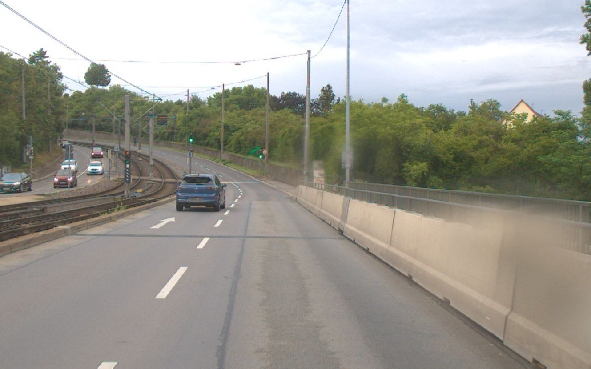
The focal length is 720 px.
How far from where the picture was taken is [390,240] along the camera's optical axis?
42.3 feet

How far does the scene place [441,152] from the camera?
153 ft

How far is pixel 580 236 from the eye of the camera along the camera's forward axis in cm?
1031

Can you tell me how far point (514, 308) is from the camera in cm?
669

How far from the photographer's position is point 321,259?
1272cm

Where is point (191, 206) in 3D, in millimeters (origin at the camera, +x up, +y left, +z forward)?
(-793, 4004, 27614)

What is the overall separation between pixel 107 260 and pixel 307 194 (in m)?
22.4

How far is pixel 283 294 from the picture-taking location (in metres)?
9.04

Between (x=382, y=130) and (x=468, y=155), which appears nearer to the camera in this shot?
(x=382, y=130)

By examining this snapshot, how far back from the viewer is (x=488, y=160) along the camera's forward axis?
171ft

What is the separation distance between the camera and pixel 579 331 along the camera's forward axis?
5461 millimetres

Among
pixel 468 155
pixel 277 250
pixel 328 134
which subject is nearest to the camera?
pixel 277 250

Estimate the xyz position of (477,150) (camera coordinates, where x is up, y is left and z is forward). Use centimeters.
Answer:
(223, -1256, 4964)

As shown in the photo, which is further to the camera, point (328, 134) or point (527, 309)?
point (328, 134)

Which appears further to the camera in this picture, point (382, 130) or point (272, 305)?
point (382, 130)

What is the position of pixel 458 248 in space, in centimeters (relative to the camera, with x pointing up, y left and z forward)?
(-75, -198, 877)

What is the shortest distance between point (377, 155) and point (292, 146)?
34.3 meters

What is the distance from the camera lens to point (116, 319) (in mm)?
7410

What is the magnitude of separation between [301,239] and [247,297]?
798 centimetres

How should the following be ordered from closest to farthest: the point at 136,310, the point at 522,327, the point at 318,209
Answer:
the point at 522,327 → the point at 136,310 → the point at 318,209

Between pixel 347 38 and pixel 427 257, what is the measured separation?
88.8 ft

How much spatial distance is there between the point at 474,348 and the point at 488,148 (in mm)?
45761

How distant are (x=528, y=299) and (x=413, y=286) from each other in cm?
342
